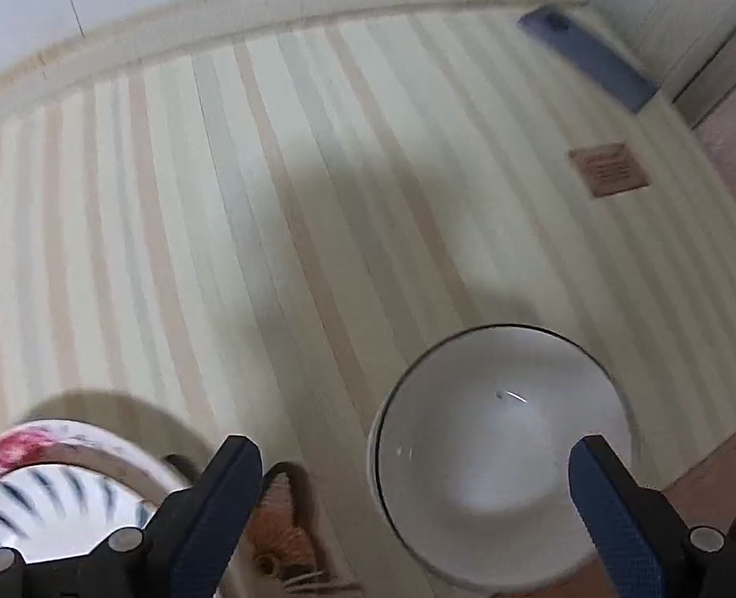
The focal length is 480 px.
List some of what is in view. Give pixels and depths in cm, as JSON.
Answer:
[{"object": "cat-shaped mat", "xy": [292, 563], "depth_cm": 23.9}, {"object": "small brown label", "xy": [610, 170], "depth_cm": 36.6}, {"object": "blue phone", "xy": [587, 52], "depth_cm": 41.3}]

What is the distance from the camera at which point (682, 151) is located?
15.41 inches

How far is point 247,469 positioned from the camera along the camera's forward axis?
0.100 m

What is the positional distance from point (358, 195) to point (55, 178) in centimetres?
23.9

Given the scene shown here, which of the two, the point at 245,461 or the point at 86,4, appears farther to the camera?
the point at 86,4

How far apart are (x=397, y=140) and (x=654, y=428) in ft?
0.934

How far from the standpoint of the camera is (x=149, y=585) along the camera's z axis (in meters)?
0.064

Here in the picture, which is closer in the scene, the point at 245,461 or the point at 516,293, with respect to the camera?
the point at 245,461

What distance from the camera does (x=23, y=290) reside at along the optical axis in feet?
0.908

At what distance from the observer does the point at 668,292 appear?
0.331 metres

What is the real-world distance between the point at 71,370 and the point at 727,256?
536mm

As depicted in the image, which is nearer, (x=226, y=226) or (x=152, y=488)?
(x=152, y=488)

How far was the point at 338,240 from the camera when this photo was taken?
31.4cm

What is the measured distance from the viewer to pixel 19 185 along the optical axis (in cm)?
30.3

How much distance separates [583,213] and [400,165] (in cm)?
14.8

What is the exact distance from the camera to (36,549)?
0.666 feet

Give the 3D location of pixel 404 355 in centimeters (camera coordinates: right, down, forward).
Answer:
(2.2, 3.5, 29.1)

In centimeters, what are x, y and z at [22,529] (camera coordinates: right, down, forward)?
(-20.3, 12.8, 20.0)
